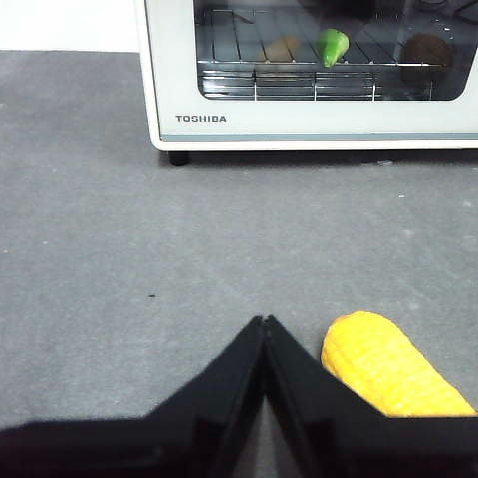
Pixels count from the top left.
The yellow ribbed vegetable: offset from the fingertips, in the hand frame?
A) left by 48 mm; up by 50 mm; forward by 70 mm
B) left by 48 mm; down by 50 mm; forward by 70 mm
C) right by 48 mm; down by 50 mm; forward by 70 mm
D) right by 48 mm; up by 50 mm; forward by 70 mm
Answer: C) right by 48 mm; down by 50 mm; forward by 70 mm
